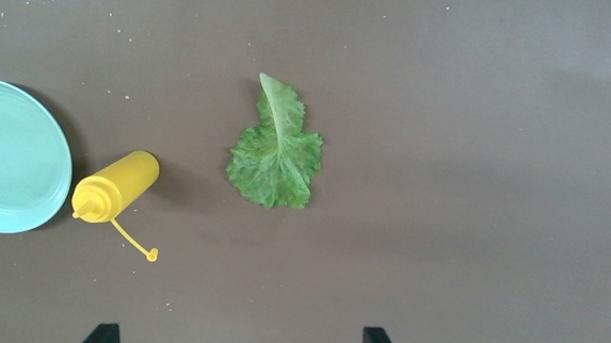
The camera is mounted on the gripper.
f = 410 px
1. If the image were wrongly displayed as its mirror image, which way would one look from the green lettuce leaf @ (275, 163) to find the yellow squeeze bottle @ (110, 190), left or right?
Right.
2. If only the right half of the picture were kept, would the yellow squeeze bottle @ (110, 190) be cropped out?
Yes.
